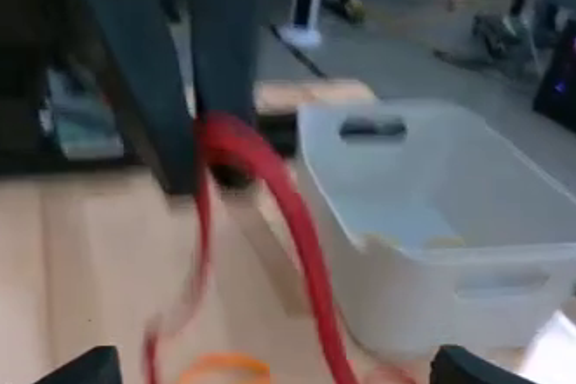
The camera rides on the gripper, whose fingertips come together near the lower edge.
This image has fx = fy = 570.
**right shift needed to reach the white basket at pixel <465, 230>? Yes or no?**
Yes

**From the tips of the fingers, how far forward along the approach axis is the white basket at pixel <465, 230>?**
Ignoring sideways offset, the white basket at pixel <465, 230> is ahead of the fingertips along the gripper's pointing direction by 32.0 cm.

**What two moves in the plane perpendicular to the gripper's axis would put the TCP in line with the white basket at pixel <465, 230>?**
The sideways and vertical offset from the gripper's axis to the white basket at pixel <465, 230> is 16.8 cm right and 6.0 cm down.

